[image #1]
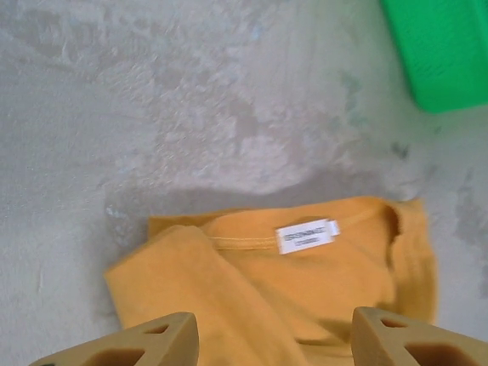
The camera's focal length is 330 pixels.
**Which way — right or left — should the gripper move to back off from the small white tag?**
Left

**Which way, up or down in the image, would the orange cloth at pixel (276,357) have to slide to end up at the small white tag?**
Up

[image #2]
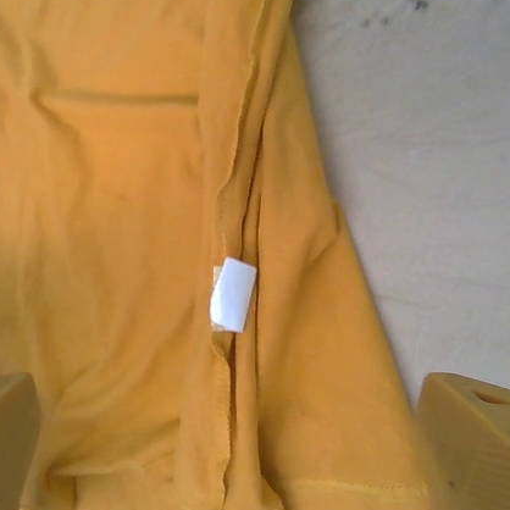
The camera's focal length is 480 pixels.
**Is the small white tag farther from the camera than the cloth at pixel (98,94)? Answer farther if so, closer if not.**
Closer

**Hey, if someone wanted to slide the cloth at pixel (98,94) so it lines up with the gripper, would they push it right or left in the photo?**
Right

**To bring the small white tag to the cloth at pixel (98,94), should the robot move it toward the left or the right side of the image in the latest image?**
Left

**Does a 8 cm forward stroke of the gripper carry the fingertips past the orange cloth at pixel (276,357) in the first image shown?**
Yes

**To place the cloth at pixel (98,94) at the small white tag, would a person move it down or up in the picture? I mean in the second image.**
Down

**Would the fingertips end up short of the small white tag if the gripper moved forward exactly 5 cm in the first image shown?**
Yes

